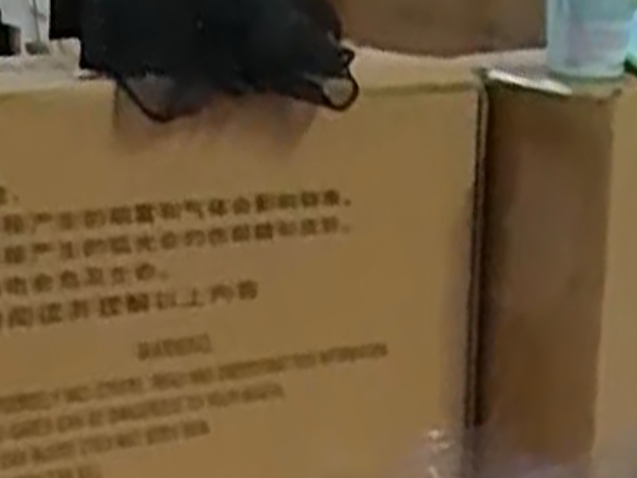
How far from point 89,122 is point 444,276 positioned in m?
0.178

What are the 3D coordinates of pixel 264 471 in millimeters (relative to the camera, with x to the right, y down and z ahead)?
(-22, 96, 568)

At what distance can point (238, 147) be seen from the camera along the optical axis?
514mm

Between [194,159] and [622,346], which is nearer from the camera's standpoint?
[194,159]

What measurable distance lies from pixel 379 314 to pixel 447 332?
0.036 m

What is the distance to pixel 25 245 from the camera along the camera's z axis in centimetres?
49.5

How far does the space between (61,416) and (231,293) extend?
0.080m

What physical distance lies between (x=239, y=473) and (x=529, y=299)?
0.142 meters

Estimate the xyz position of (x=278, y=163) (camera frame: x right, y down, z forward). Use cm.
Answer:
(-1.5, -2.9, 52.7)

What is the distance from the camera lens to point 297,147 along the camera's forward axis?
0.527m

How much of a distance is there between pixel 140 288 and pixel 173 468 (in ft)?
0.256

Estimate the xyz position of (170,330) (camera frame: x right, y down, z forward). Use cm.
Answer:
(-5.8, 3.6, 53.3)

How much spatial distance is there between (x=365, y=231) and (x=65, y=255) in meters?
0.127

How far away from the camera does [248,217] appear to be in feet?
1.755

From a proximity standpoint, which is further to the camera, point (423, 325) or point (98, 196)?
point (423, 325)

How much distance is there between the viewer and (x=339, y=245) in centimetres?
55.9

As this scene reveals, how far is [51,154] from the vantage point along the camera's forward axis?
18.94 inches

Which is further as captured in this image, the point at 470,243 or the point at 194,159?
the point at 470,243

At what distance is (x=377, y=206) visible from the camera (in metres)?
0.560

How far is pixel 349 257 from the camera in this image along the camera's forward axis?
56.2cm

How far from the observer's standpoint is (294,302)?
0.553 m
